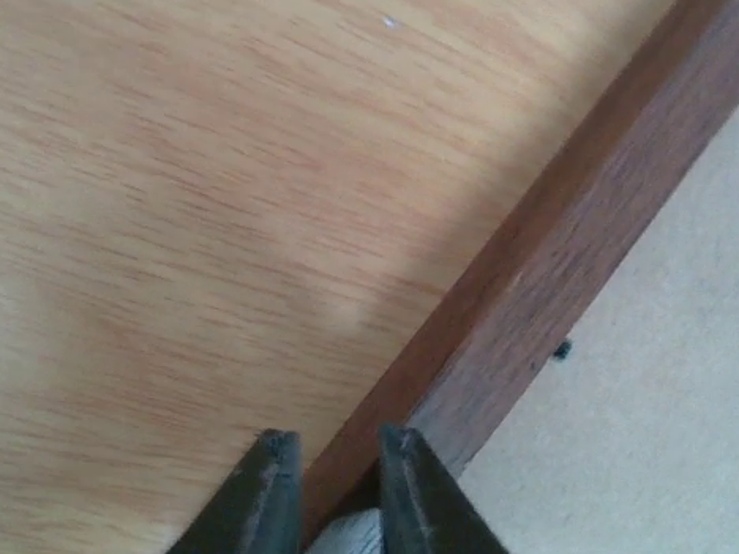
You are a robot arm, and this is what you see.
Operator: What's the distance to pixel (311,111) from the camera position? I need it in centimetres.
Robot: 10.3 cm.
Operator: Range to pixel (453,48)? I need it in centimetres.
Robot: 10.9 cm.
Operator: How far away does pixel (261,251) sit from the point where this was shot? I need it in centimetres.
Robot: 10.3 cm.
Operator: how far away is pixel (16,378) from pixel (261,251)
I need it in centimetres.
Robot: 4.3 cm.
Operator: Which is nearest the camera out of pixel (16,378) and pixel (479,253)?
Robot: Pixel (16,378).
